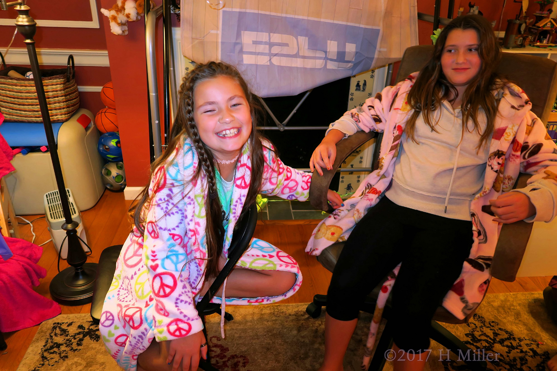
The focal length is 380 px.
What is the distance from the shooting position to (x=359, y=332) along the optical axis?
1446 millimetres

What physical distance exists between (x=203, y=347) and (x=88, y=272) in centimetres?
98

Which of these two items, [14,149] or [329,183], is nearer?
[329,183]

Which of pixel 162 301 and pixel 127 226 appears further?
pixel 127 226

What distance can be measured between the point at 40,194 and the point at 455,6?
251 centimetres

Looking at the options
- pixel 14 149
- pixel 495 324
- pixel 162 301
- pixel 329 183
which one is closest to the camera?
pixel 162 301

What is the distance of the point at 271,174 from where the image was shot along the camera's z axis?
1.16m

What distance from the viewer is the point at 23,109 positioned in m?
2.05

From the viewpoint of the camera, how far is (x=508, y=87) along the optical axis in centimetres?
120

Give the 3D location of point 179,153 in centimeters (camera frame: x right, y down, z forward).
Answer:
(-25, -8, 94)

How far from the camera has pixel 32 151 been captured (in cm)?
204

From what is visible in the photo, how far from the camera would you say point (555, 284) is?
59.4 inches

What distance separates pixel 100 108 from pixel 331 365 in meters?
2.29

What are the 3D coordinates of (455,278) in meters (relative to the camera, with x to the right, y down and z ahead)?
(0.49, 0.26, 1.05)

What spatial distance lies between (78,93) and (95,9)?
1.83 ft

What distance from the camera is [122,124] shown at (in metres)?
2.16

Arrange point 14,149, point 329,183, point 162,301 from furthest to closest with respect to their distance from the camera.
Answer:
point 14,149
point 329,183
point 162,301

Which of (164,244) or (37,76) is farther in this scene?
(37,76)

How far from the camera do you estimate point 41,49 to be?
2.44 meters

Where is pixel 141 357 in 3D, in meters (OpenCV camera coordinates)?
(-0.33, 0.42, 0.92)

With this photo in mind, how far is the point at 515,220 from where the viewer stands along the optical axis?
3.14ft

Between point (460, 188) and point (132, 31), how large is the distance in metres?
1.72

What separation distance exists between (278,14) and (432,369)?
1.48 meters
